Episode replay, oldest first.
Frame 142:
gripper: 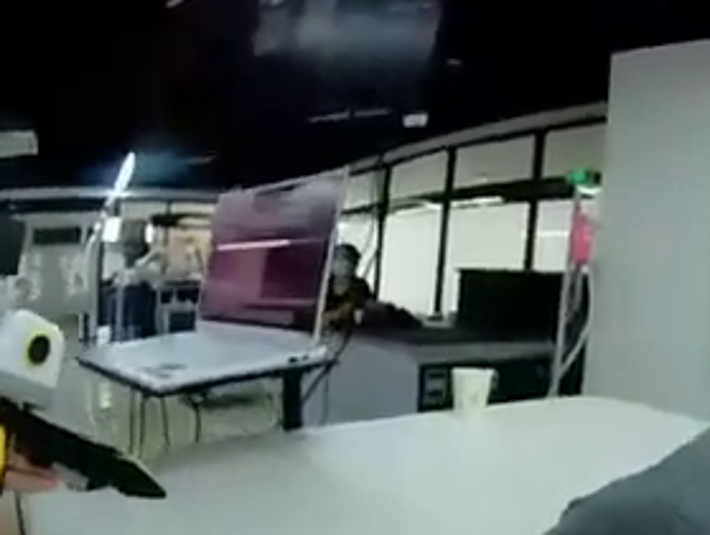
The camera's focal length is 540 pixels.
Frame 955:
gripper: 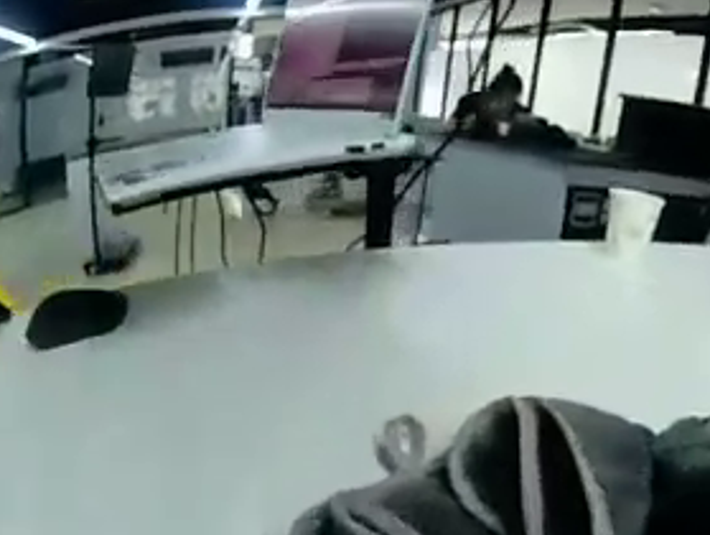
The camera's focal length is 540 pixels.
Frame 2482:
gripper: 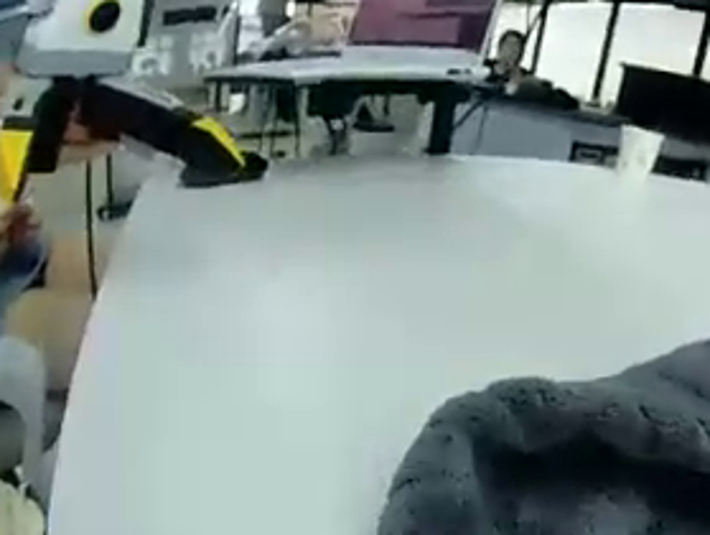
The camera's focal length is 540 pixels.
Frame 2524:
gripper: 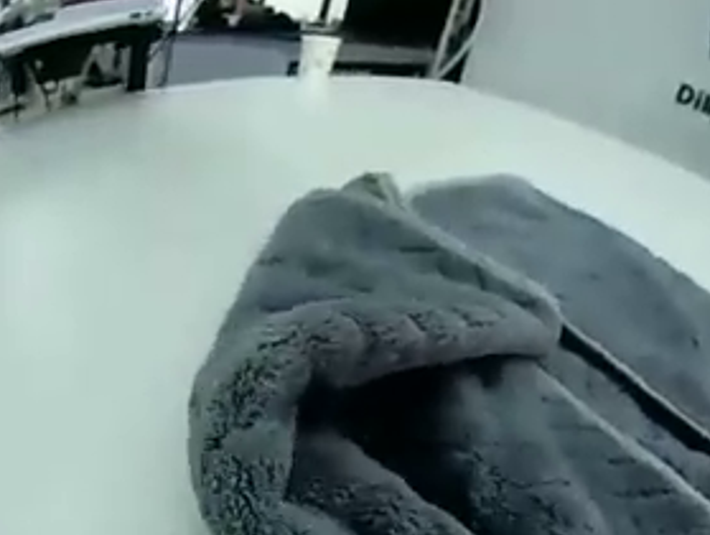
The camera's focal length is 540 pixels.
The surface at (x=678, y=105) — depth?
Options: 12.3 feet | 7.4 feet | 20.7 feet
7.4 feet
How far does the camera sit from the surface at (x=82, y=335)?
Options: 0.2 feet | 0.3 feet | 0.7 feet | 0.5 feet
0.7 feet
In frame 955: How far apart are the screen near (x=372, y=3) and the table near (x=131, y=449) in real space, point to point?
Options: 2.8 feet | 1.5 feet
1.5 feet
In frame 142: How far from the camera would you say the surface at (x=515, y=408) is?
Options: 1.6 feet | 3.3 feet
3.3 feet
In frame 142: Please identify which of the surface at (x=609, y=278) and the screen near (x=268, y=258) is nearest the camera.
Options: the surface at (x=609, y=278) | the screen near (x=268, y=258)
the screen near (x=268, y=258)
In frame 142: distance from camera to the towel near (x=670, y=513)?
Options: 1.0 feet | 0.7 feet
1.0 feet
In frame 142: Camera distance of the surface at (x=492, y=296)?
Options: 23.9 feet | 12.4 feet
12.4 feet
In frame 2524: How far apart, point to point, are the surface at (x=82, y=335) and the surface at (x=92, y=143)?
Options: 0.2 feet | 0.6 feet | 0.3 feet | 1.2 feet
1.2 feet
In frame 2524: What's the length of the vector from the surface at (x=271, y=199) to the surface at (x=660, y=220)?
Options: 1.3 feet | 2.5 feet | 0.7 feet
1.3 feet
